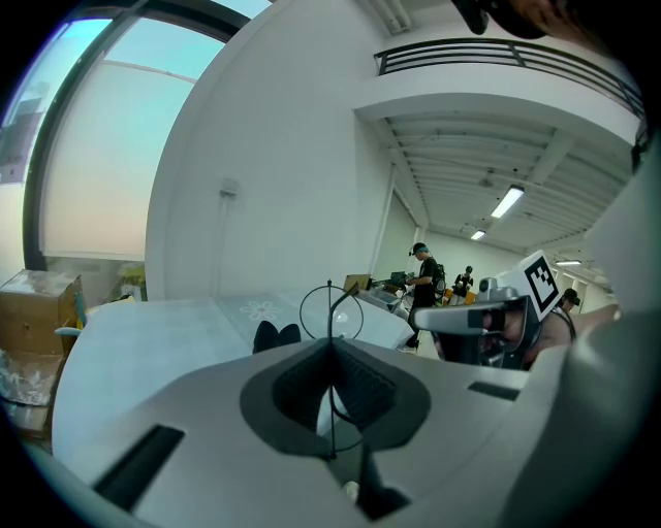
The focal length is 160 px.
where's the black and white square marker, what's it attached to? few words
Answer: on a white block by the handheld device
Compute the depth of the spot at column 416, row 225 in camera coordinates. Tell me briefly.
Answer: 4.41 meters from the camera.
For this image, determine the depth of the spot at column 294, row 240. Tell me briefly.
Answer: Close to 1.09 meters.
Check whether the distance from the camera to the spot at column 400, row 187 is below 1.1 meters. (Y/N)
Answer: N.
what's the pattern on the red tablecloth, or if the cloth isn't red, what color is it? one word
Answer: White
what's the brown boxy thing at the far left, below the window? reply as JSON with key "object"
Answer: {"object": "cardboard box"}
What's nearer the camera in this picture, the spot at column 298, row 285 or the spot at column 276, row 333? Tell me briefly.
Answer: the spot at column 276, row 333
